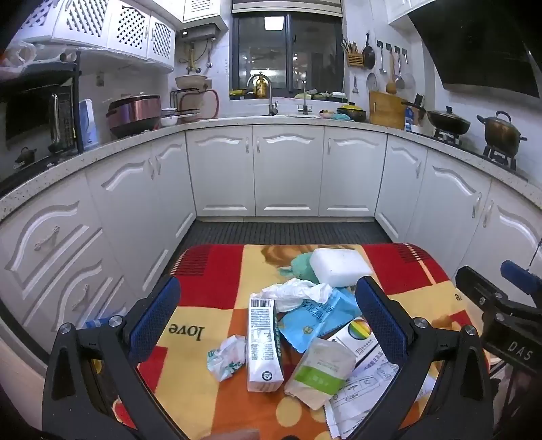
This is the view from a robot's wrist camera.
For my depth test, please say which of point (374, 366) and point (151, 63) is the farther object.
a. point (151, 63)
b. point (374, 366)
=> a. point (151, 63)
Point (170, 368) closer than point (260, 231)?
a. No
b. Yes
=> b. Yes
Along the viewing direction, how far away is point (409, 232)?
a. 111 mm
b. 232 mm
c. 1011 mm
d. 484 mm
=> c. 1011 mm
